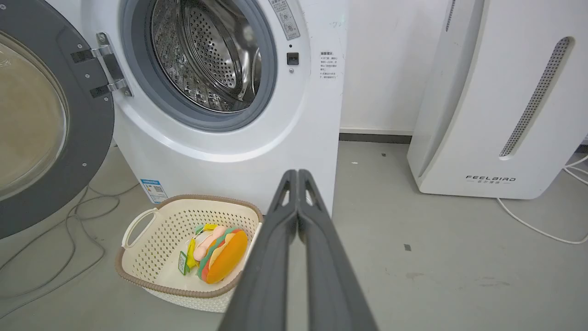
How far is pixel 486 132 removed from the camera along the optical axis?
58.8 cm

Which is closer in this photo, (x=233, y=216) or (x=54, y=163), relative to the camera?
(x=54, y=163)

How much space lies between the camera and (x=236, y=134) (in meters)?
0.56

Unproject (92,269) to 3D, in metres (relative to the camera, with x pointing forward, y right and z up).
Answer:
(0.623, -0.572, -0.306)

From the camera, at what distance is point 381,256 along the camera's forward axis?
2.013ft

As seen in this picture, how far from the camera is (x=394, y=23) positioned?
77.6 cm

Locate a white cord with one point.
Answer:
(528, 225)

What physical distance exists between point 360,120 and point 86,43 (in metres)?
0.93

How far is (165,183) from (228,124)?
322 millimetres

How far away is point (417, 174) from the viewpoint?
0.79 metres

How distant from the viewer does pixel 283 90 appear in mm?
474

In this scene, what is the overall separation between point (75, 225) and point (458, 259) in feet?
3.98

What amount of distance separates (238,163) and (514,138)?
0.74 metres

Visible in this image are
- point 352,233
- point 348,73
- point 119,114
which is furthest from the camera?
point 348,73

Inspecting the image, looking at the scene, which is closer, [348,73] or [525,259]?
[525,259]

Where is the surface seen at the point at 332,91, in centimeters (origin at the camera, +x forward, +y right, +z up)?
(43.6, 7.9, 13.8)

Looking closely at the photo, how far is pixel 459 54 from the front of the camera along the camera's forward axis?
53.7cm

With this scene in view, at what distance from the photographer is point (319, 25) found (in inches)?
14.79
